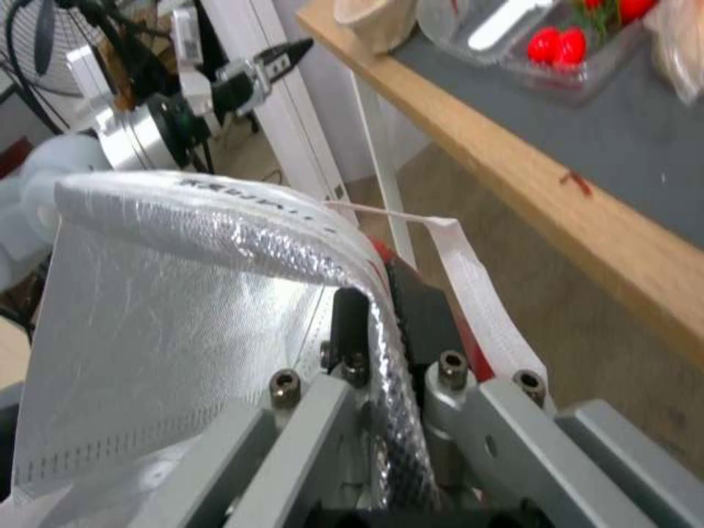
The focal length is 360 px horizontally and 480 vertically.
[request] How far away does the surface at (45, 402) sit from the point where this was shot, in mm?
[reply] 161 mm
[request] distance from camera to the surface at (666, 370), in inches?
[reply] 31.2 in
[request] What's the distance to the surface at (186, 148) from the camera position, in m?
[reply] 0.394 m
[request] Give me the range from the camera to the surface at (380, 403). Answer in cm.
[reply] 9.5 cm
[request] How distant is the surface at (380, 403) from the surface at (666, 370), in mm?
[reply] 1001 mm
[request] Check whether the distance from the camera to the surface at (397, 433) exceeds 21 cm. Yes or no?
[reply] no
